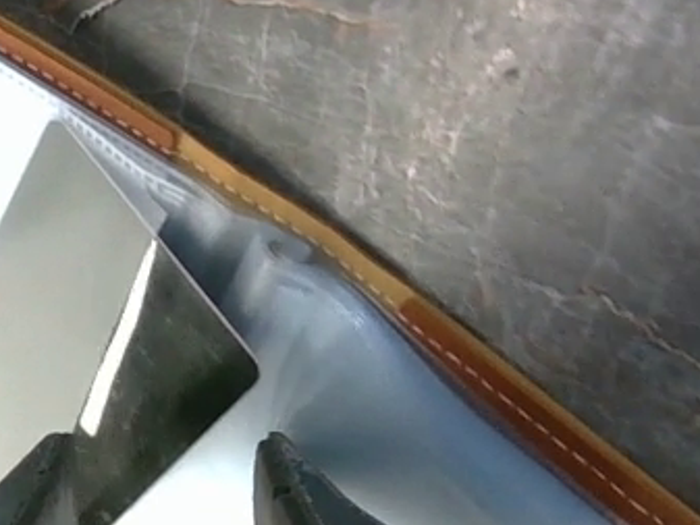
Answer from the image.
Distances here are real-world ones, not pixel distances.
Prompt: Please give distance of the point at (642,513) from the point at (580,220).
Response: 40 millimeters

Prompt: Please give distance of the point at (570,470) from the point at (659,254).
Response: 33 millimeters

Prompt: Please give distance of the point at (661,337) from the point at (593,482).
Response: 23 millimeters

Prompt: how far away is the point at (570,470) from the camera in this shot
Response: 130 millimeters

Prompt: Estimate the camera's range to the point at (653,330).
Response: 120 millimeters

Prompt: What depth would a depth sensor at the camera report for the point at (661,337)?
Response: 119 millimeters

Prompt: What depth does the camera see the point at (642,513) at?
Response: 126 millimeters

